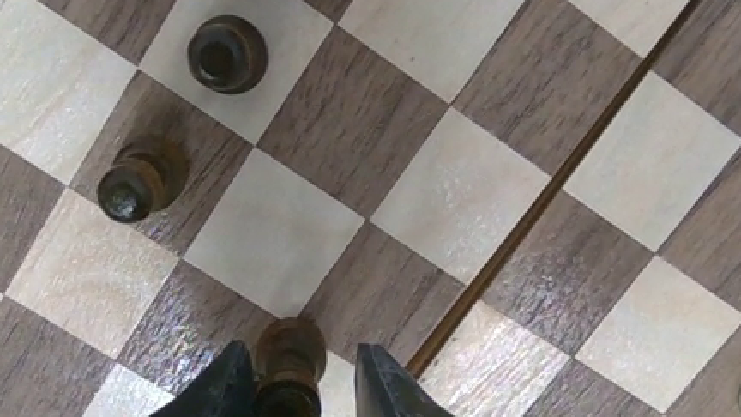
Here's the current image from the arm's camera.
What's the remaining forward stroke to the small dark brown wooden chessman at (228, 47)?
1.3 in
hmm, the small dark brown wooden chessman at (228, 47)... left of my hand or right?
left
